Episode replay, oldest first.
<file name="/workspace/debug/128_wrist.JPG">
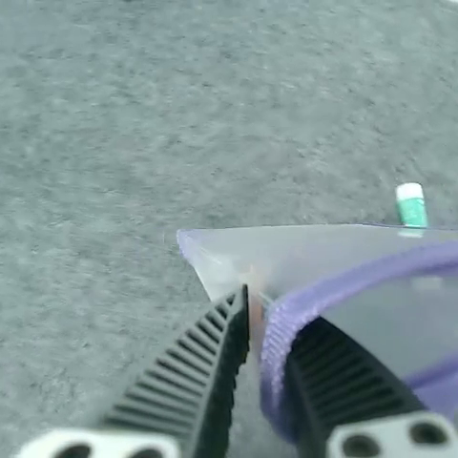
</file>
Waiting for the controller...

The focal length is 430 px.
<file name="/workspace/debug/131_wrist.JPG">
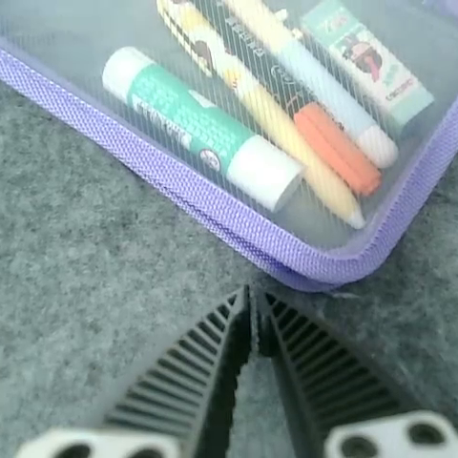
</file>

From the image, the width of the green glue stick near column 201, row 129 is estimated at 2 centimetres.
